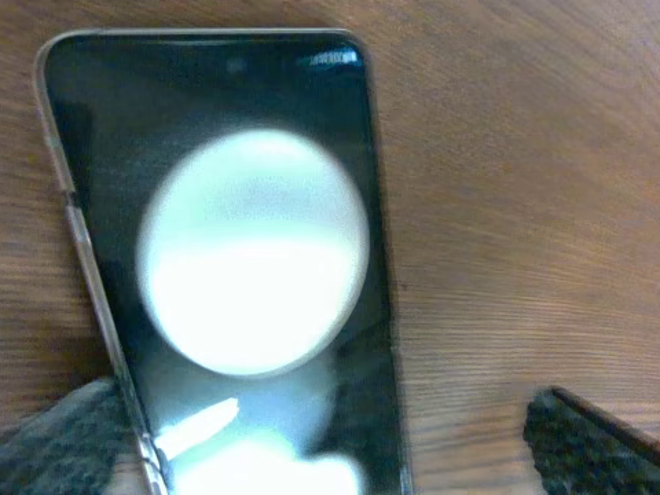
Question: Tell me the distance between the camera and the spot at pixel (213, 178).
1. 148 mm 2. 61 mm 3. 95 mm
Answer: 3

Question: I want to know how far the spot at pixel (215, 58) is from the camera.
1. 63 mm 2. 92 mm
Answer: 2

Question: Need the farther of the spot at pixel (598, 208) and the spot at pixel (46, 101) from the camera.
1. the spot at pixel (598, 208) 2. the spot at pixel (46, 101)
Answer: 1

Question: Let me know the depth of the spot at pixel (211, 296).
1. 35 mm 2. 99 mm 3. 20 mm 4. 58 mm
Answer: 2

